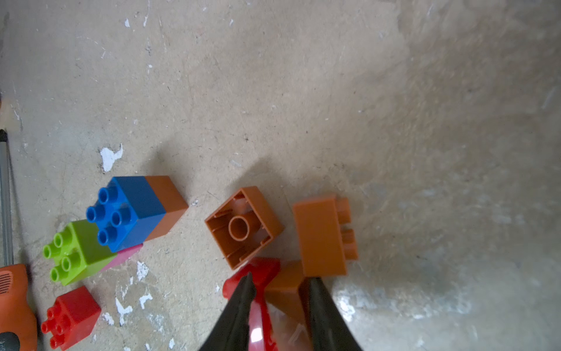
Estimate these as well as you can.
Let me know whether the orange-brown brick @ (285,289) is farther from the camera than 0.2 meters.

no

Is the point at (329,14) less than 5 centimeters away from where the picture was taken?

no

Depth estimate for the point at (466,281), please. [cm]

9.6

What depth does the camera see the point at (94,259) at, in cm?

13.4

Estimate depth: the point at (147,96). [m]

0.163

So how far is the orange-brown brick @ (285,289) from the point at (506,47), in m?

0.147

